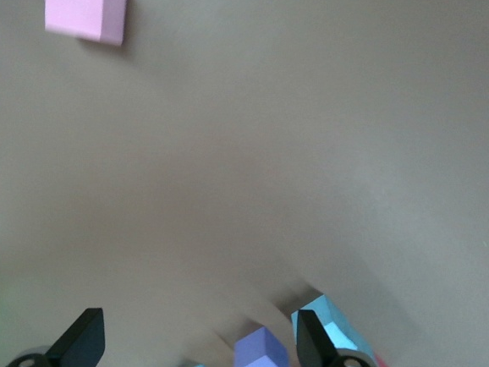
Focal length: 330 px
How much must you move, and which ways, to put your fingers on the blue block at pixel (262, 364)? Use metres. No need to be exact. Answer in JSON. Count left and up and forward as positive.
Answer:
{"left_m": -0.07, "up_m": -0.19, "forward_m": 0.29}
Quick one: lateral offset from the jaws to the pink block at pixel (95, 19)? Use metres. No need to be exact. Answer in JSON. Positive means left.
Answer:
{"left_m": 0.12}
